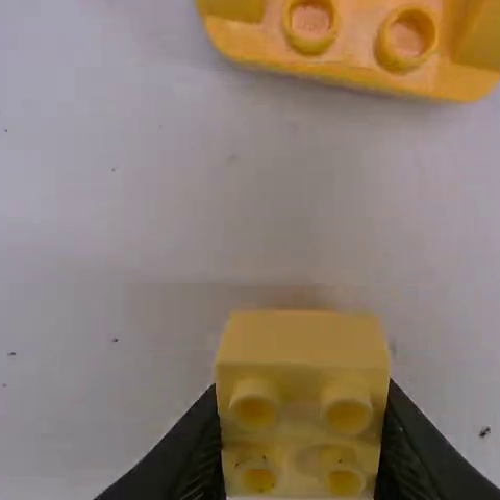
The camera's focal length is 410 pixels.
offset from gripper axis to the yellow block at [301, 354]: Left by 0.0 centimeters, then up by 2.2 centimeters
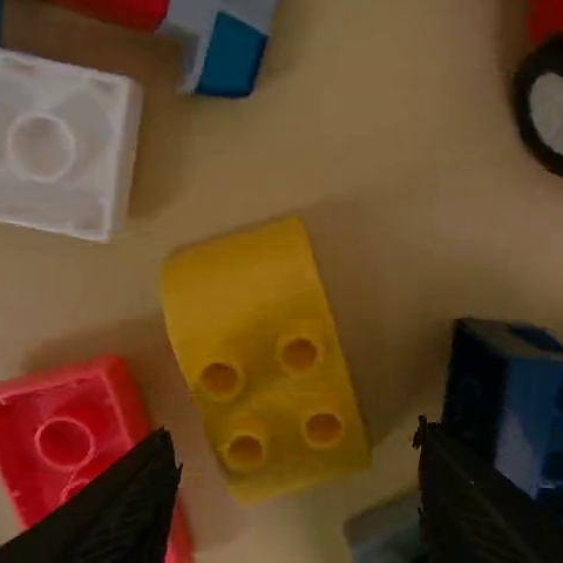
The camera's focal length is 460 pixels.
offset from gripper axis to the yellow block at [264, 353]: Left by 0.7 centimeters, then up by 1.9 centimeters
